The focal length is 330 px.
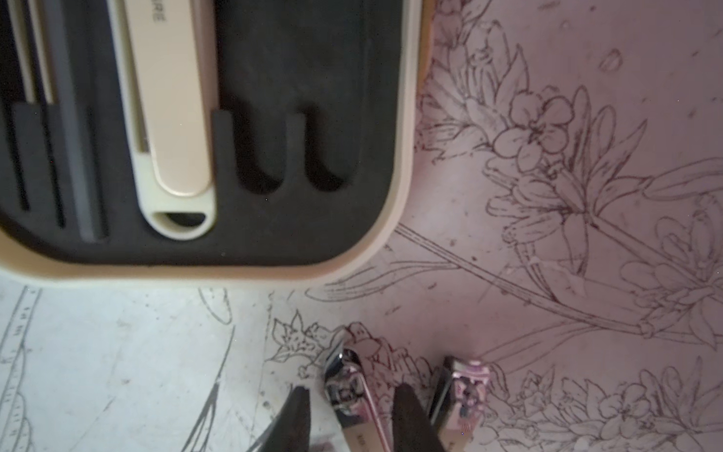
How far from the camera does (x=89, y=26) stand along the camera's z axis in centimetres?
6.6

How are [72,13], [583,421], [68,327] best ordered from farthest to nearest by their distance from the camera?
1. [583,421]
2. [68,327]
3. [72,13]

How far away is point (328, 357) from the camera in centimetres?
10.5

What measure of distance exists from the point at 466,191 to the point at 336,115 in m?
0.04

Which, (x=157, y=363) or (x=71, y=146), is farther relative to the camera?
(x=157, y=363)

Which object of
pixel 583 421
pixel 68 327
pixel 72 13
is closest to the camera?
pixel 72 13

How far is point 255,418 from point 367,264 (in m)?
0.06

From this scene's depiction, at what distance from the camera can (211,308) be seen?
9.7cm

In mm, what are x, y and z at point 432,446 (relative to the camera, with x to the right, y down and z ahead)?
(15, 44, 72)

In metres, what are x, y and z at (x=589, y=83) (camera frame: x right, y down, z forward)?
(0.064, -0.038, 0.094)

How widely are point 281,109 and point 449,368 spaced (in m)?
0.09

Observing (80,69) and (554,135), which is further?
(554,135)

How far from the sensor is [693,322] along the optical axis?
0.12m

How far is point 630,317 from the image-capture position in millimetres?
112

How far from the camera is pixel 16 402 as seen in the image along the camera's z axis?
9.7cm

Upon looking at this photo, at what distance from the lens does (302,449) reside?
81mm

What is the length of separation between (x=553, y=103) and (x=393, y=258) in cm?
6.1

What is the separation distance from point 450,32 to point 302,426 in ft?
0.33

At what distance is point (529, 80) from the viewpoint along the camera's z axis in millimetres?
92

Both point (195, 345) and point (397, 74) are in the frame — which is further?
point (195, 345)

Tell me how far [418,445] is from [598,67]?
4.07 inches

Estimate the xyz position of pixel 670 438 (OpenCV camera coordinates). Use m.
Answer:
(0.113, 0.073, 0.126)

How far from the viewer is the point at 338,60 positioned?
7.8 centimetres
